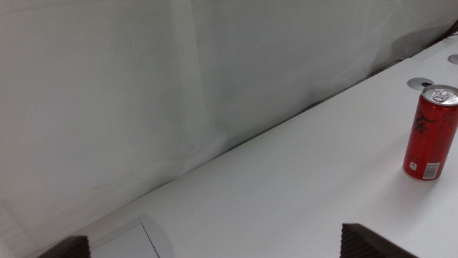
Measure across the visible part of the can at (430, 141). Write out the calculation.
True span ≈ 13.8 cm
Opposite edges: (421, 179), (445, 85)
Span in pixels = sqrt((445 - 421)^2 + (179 - 85)^2) = 97 px
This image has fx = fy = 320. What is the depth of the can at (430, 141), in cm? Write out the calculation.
Distance = focal length * true span / span in pixels = 320 * 13.8 / 97 = 45.5 cm
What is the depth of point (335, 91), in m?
0.714
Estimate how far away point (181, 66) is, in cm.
45.1
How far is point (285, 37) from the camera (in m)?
0.544
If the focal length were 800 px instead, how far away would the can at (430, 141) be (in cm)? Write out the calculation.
Distance = focal length * true span / span in pixels = 800 * 13.8 / 97 = 113.8 cm
